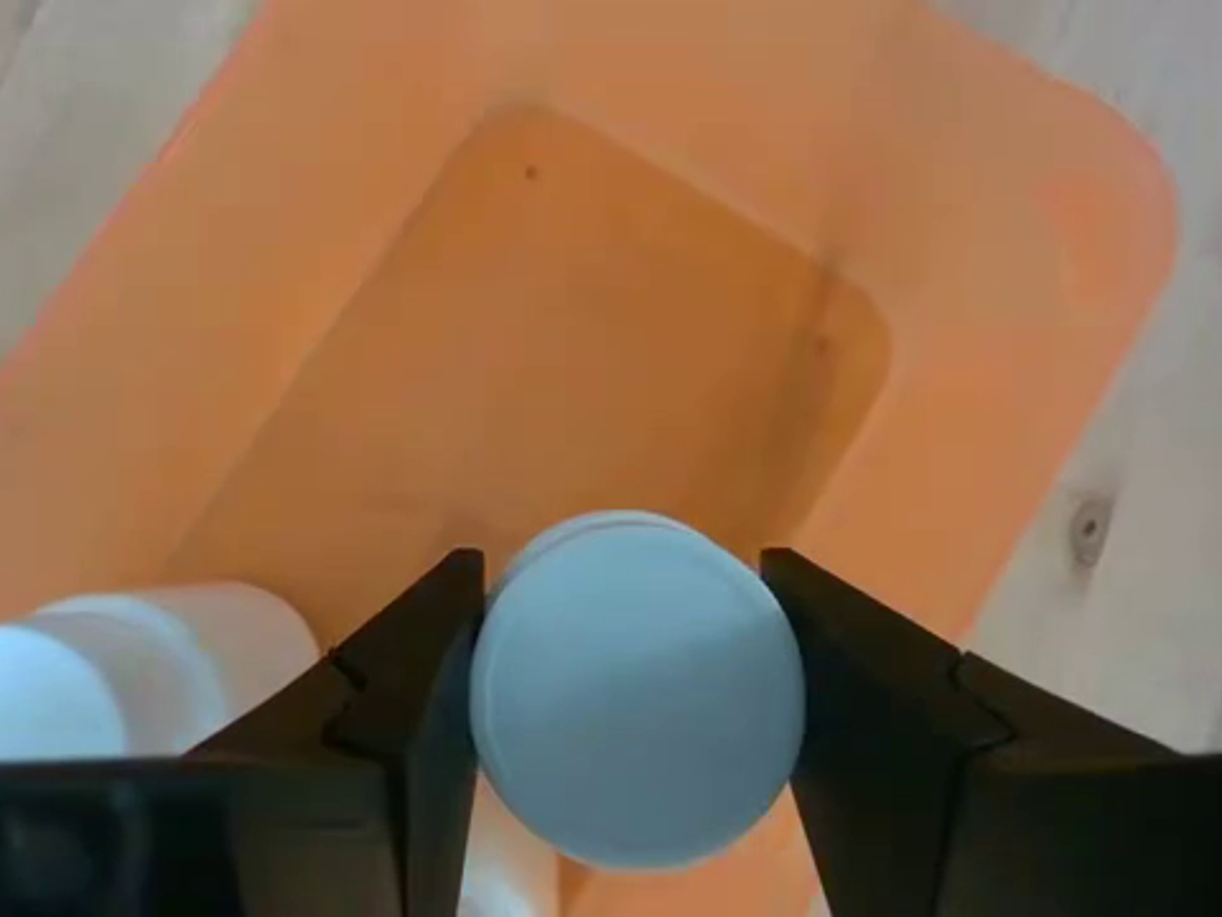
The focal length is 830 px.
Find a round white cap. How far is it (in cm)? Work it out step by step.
Location: (635, 691)
Edge pixels: (637, 515), (637, 867)
Apparent size = 867 − 515 = 352 px
True size ≈ 3.7 cm
Distance = focal length × true size ÷ apparent size = 830 × 3.7 ÷ 352 = 8.7 cm
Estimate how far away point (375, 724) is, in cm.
6.4
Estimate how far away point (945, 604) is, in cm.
17.4
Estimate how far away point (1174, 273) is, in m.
0.182
